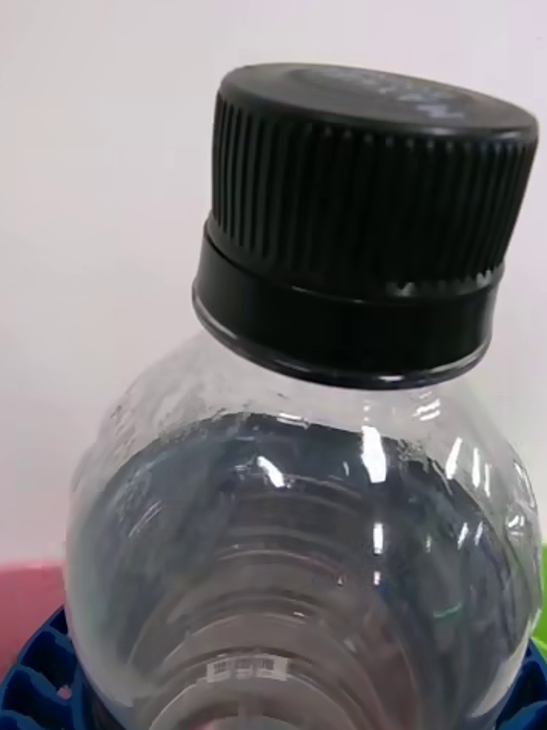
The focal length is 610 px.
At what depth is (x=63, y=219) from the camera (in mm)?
303

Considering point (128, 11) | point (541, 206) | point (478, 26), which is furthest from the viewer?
point (541, 206)

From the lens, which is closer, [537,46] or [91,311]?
[91,311]

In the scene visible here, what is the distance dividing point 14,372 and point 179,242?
110 mm

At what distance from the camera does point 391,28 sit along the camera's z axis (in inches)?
13.50

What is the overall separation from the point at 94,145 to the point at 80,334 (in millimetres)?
95

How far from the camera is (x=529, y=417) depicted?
19.62 inches

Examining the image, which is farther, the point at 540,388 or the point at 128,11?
the point at 540,388

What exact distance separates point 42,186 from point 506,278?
1.026 feet

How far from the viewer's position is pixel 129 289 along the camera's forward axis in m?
0.327

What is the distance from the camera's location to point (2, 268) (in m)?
0.298

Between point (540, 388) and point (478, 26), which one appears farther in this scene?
point (540, 388)

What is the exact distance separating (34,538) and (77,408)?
0.085 metres

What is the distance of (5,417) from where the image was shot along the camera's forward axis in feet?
1.054

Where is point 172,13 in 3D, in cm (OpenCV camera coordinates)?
(-4.8, -16.7, 29.5)

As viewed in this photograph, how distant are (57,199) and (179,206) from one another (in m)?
0.060

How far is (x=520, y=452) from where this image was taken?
1.668ft

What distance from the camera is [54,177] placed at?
0.296 meters

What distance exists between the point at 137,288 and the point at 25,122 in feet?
0.304

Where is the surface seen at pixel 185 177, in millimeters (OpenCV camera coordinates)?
(-46, -97, 320)

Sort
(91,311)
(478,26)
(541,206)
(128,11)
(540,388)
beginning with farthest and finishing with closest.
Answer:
(540,388) > (541,206) > (478,26) > (91,311) > (128,11)

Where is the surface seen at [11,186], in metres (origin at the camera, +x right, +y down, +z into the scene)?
(-0.123, -0.083, 0.289)

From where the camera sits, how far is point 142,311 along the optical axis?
0.333 metres
